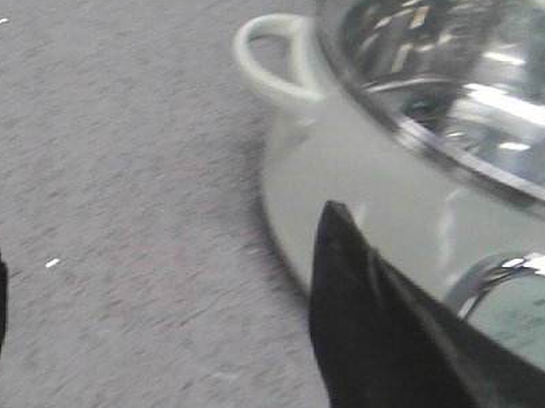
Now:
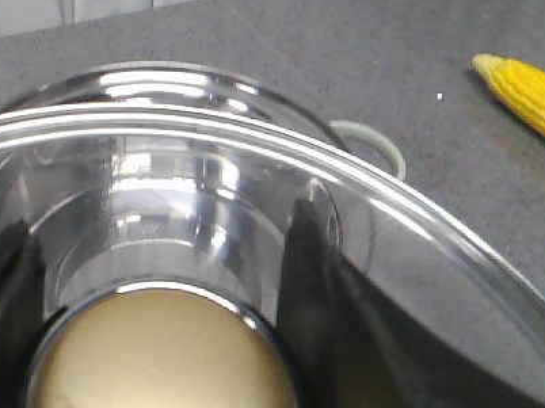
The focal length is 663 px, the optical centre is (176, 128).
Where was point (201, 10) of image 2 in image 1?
out of view
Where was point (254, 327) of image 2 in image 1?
moved
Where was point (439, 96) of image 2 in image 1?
out of view
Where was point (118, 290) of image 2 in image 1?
moved
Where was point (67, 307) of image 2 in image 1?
moved
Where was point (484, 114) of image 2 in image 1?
out of view
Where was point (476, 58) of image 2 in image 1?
out of view
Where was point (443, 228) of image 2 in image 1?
out of view
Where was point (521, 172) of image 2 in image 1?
out of view
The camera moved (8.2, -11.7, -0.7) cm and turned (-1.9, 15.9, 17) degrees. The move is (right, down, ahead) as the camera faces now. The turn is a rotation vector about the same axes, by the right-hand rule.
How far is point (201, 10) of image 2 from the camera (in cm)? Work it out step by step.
Same point in image 1: out of view, so can't triangulate
Depth by eye: about 77.1 cm
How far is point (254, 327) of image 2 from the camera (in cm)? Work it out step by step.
Same point in image 1: it moved, so can't triangulate
Depth by eye: about 10.2 cm
